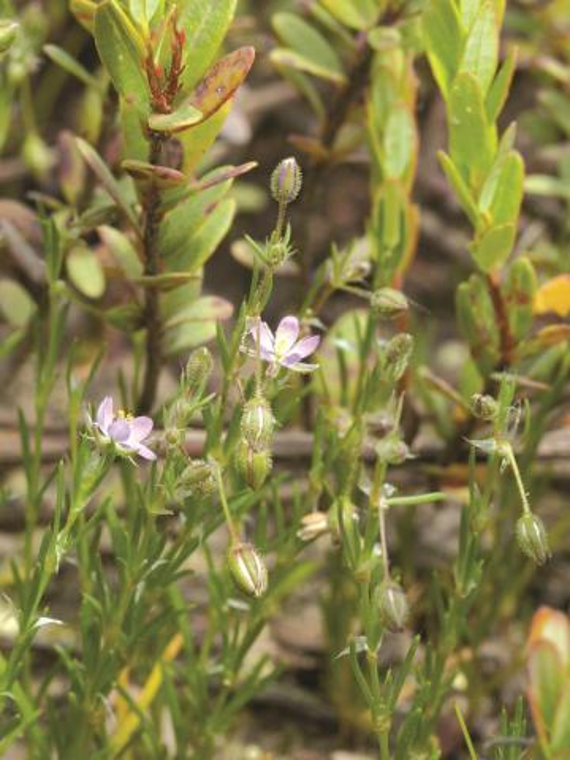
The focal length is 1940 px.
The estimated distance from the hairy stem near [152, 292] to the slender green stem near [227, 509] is 43 millimetres.
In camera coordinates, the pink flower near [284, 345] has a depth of 201 millimetres.
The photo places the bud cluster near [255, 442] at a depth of 190 millimetres.
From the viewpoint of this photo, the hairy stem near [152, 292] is 227 millimetres away.
